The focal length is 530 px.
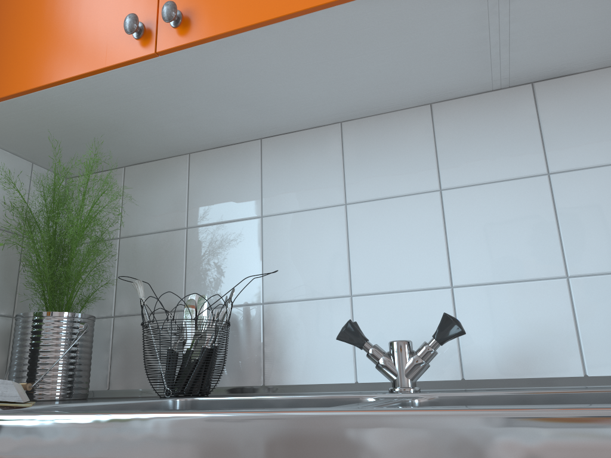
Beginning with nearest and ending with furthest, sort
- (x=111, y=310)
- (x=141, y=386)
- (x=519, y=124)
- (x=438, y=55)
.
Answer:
(x=438, y=55) < (x=519, y=124) < (x=141, y=386) < (x=111, y=310)

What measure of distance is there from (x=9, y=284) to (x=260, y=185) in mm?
599

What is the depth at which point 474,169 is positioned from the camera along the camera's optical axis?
99 cm

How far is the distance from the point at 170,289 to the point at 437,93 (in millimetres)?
693

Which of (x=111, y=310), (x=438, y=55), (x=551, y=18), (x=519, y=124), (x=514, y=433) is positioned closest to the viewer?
(x=514, y=433)

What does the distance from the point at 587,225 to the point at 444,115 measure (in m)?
0.33

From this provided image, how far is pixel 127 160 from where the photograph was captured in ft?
4.21

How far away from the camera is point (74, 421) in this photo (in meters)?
0.37

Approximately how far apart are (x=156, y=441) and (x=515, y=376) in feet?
2.33

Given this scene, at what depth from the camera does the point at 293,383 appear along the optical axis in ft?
3.32

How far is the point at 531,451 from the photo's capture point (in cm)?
27

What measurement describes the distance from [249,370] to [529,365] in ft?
1.68

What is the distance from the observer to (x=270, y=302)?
1.08m

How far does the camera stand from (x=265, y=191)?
1.15 metres

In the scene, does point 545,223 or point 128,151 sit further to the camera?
point 128,151

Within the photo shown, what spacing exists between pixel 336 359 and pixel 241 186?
1.41 feet

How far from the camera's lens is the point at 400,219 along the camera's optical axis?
102 centimetres

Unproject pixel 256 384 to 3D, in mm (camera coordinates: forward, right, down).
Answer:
(1037, -64, 316)

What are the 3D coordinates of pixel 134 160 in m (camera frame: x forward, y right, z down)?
(1.29, -0.38, -0.15)

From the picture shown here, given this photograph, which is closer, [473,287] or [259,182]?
[473,287]

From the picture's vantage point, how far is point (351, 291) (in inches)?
40.1

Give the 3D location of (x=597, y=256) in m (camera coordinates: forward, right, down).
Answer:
(0.88, 0.51, 0.06)

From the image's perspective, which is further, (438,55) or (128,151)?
(128,151)
